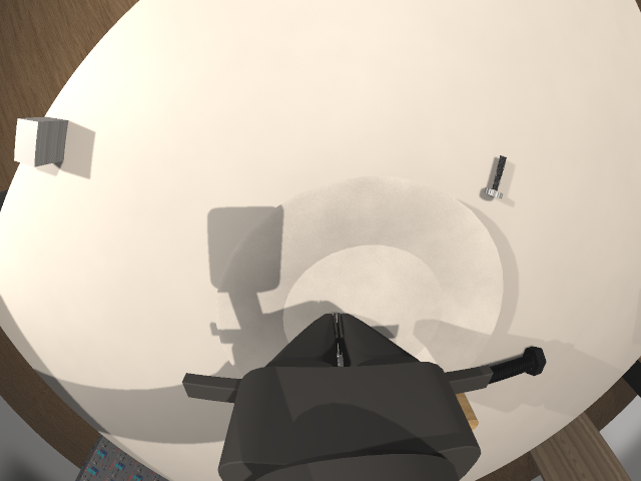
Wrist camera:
[INFO] the plate at (364,272) camera range (cm): 17
[INFO] viewer distance to the bolt at (497,178) (cm): 15
[INFO] the block at (40,140) camera distance (cm): 11
[INFO] depth order point (186,47) vs point (95,37) - farther: point (95,37)
[INFO] lens-to-point (128,169) distance (cm): 15
[INFO] point (139,166) depth from viewpoint (cm): 15
[INFO] camera range to point (534,429) (cm): 27
